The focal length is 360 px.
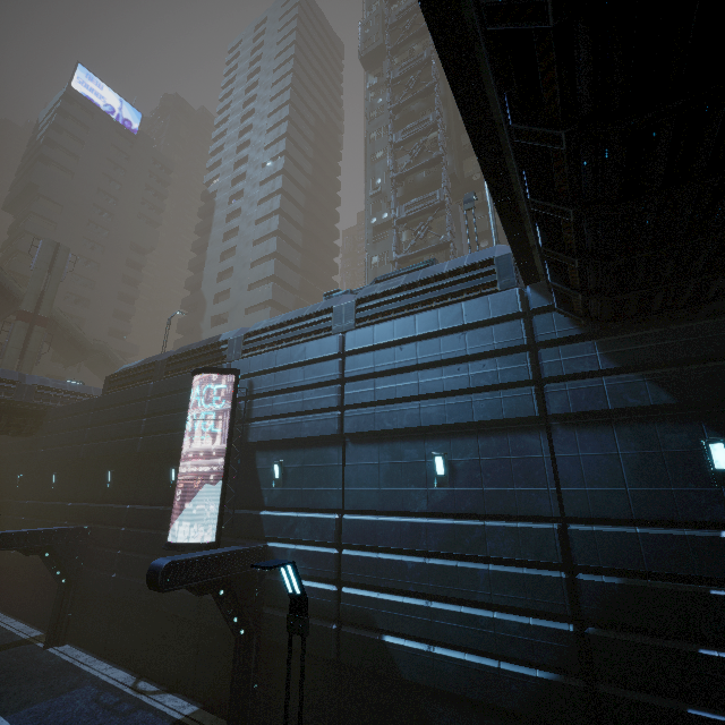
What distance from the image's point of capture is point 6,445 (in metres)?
27.5

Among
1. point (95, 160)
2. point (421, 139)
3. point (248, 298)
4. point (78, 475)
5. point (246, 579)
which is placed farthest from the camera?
point (95, 160)

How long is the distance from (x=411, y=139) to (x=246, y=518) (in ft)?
103

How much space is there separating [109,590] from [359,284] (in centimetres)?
6296

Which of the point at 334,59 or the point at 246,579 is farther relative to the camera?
the point at 334,59

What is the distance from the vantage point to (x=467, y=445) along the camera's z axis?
9.70 metres

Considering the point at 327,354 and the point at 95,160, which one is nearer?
the point at 327,354

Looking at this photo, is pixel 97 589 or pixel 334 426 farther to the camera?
pixel 97 589

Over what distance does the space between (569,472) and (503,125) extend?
7.24 m

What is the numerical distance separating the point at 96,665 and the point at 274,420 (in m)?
12.4

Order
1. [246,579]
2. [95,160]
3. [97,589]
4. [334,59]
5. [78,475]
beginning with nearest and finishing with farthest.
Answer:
[246,579], [97,589], [78,475], [95,160], [334,59]

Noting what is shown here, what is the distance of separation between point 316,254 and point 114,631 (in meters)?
41.0

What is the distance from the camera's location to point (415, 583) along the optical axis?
921cm

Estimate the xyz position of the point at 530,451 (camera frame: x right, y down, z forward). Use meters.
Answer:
(4.11, 2.17, 8.86)

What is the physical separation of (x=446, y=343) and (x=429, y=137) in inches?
1092

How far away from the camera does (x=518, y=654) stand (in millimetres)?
7715

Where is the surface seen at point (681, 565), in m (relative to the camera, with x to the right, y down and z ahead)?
(5.98, 3.81, 6.80)

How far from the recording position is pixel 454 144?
3039 cm

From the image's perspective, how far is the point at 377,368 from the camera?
11.6m

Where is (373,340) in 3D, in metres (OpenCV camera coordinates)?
(0.36, -0.73, 12.05)

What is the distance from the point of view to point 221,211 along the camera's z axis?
49.3 meters

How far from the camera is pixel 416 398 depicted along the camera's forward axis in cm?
1072

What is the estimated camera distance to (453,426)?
32.5ft
